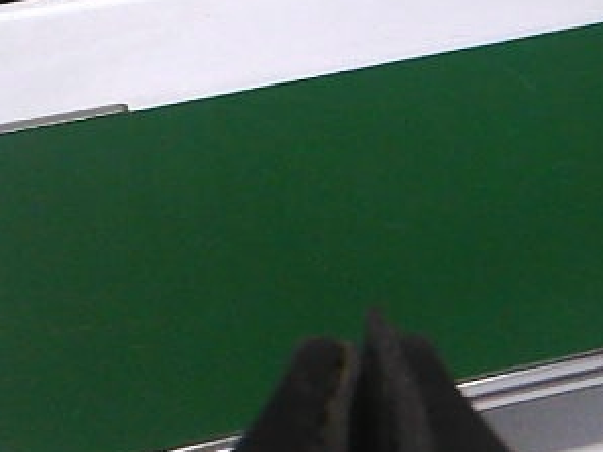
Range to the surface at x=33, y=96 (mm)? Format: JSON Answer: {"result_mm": 513}
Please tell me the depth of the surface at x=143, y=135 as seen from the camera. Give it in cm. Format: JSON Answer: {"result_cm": 39.9}
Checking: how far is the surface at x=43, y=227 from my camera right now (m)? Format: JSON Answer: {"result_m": 0.376}
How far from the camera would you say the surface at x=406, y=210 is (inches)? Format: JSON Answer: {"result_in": 14.4}
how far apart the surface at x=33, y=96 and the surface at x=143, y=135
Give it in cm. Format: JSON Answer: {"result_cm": 13.8}
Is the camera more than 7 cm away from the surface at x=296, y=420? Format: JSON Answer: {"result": true}
